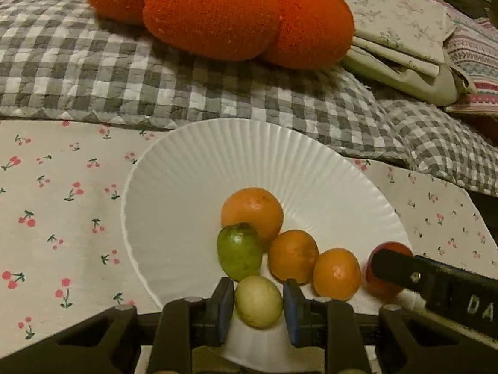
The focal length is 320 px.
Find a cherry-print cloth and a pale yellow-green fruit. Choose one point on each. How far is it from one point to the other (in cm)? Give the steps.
Cherry-print cloth: pixel (24, 255), depth ~ 16.3 cm
Pale yellow-green fruit: pixel (257, 296), depth ~ 14.9 cm
Difference across the image ~ 15.1 cm
Depth difference = 16.3 - 14.9 = 1.4 cm
Total distance = sqrt(difference across the image**2 + depth difference**2) = sqrt(15.1**2 + 1.4**2) = 15.2 cm
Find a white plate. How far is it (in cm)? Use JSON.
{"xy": [178, 186], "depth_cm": 21.4}
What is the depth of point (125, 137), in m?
0.260
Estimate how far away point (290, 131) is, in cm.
28.1
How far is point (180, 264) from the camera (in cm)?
17.8
